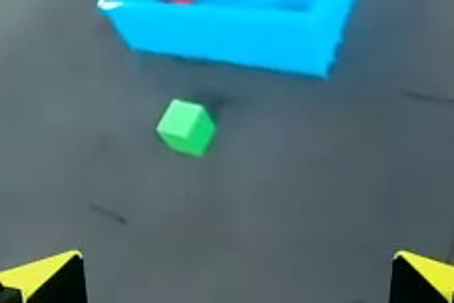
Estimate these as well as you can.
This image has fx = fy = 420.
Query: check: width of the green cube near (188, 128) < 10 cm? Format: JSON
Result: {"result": true}
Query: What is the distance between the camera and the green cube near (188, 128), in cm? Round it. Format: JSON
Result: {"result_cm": 32}
